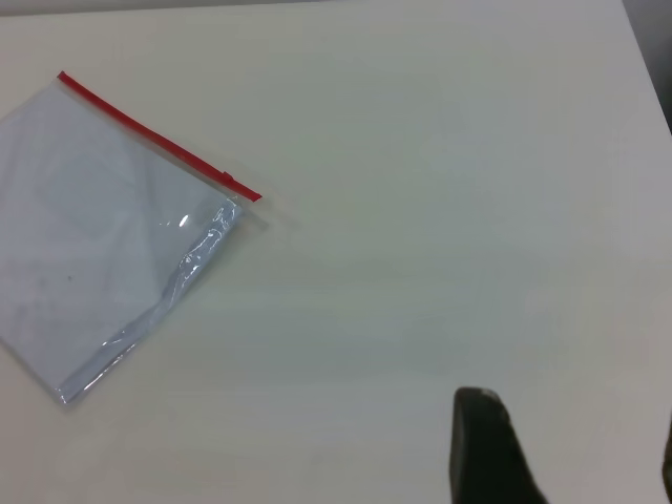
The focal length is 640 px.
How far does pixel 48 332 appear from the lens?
548 mm

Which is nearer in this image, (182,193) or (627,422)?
(627,422)

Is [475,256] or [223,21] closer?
[475,256]

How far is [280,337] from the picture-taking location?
1.731ft

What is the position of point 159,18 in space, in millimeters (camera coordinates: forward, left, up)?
(753, 200, 280)

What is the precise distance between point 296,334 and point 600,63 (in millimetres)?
421

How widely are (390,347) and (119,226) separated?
278 millimetres

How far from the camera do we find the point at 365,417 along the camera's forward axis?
48.6cm

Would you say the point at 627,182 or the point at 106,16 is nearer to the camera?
the point at 627,182

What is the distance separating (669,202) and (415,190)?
0.219 metres

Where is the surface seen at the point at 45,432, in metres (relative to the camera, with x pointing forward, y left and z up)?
(0.502, 0.222, -0.136)

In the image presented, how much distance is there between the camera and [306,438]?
0.482 metres

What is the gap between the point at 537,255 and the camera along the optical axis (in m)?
0.546

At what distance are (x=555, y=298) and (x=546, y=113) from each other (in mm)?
205

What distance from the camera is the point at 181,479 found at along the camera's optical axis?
1.554 feet

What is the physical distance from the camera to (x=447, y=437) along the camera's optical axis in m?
0.473

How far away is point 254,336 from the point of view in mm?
530

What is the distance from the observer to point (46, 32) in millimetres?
758

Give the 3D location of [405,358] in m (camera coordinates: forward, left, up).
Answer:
(0.509, -0.060, -0.081)

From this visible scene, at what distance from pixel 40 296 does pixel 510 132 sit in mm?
459

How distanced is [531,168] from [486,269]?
119 millimetres
